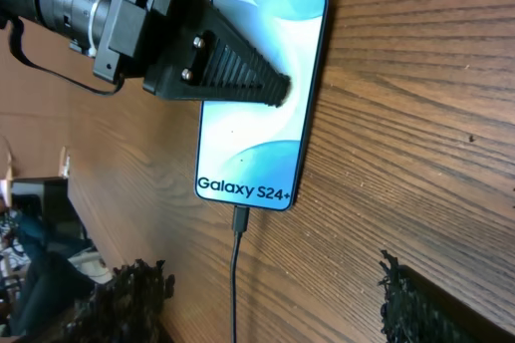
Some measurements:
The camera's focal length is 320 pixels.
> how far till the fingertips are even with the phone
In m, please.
Along the gripper's pointing direction, the phone lies ahead of the fingertips by 0.148 meters.
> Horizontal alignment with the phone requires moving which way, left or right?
With the gripper as reference, the phone sits to the left.
